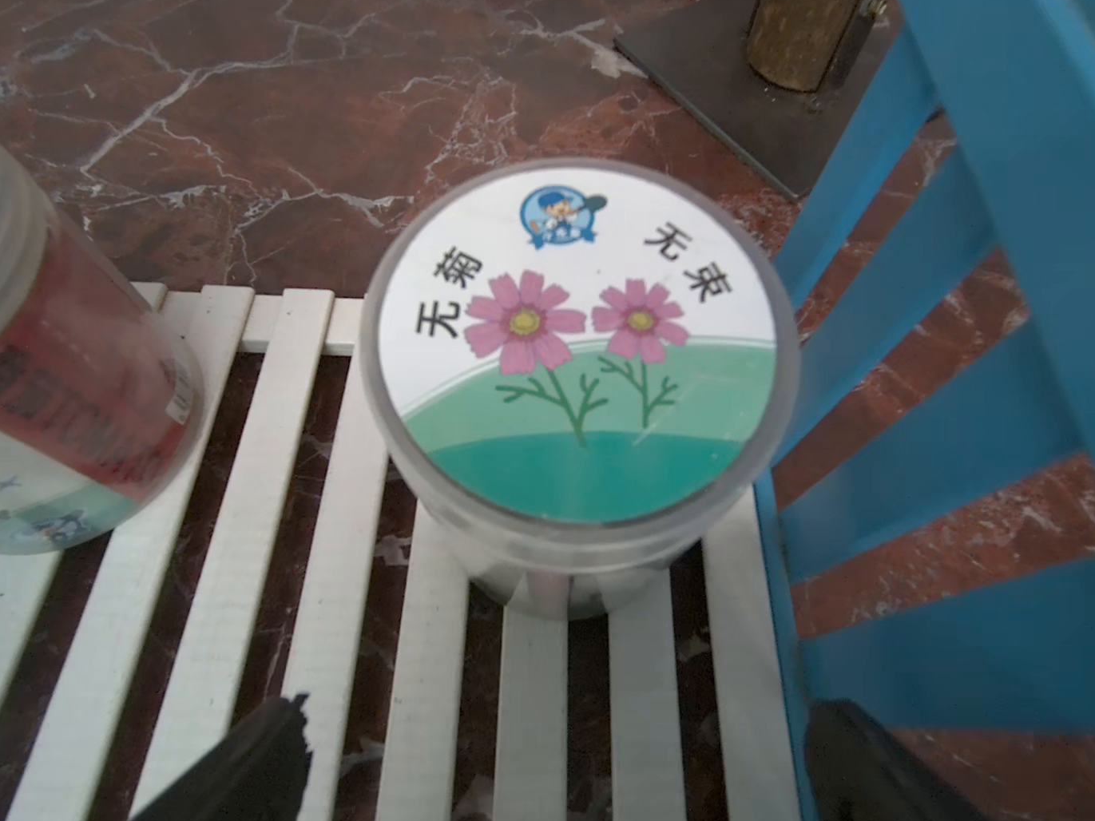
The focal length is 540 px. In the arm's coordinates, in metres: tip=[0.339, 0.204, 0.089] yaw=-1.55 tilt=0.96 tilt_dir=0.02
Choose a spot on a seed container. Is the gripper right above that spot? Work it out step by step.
Seed container: pixel (583, 346)
Where the gripper would land: (558, 723)
Offset right in the image ~ 0.004 m
Offset up in the image ~ 0.058 m
Image right, in the arm's axes = (cos(yaw), sin(yaw)) = (cos(-1.55), sin(-1.55)) = (0.021, -1.000)
Image up, in the arm's axes = (-sin(yaw), cos(yaw)) = (1.000, 0.021)
Move = offset right * image right + offset up * image up = 0.004 * (0.021, -1.000) + 0.058 * (1.000, 0.021) = (0.058, -0.003) m
Target = tip + move = (0.339, 0.204) + (0.058, -0.003) = (0.397, 0.201) m
Length of the move = sqrt(0.058**2 + (-0.003)**2) = 0.058 m
Lined up (within 0.02 m)? 0.058 >= 0.02, so no
